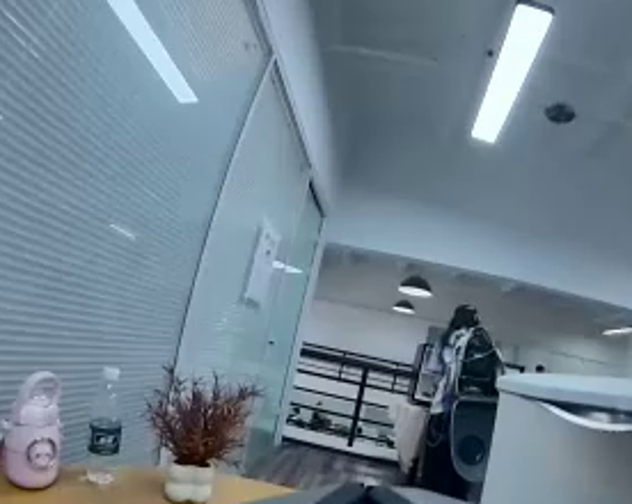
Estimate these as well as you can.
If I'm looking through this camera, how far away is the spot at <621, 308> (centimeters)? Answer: Its depth is about 295.4 centimeters.
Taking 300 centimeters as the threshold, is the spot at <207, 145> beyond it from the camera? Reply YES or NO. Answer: NO
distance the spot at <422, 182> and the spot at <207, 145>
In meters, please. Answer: approx 2.853 meters
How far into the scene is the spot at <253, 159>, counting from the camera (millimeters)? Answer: Roughly 1708 millimeters from the viewpoint.
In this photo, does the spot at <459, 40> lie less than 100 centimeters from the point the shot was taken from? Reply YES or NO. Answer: NO
